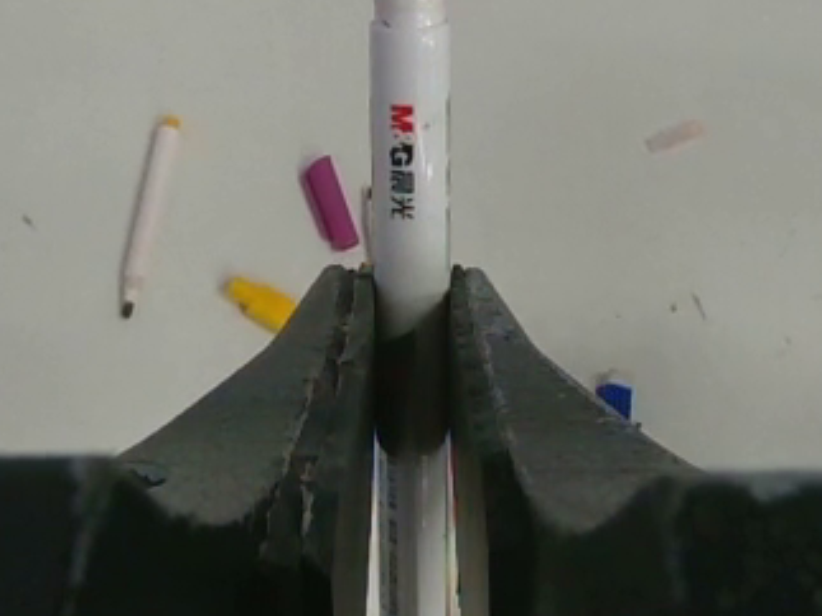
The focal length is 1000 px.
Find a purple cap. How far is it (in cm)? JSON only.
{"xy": [329, 204], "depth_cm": 43.4}
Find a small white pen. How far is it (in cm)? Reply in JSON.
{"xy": [148, 215], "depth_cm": 40.4}
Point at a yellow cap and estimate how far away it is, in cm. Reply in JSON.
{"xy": [258, 299], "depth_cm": 40.4}
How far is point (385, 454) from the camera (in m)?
0.13
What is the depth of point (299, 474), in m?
0.07
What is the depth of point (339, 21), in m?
0.48
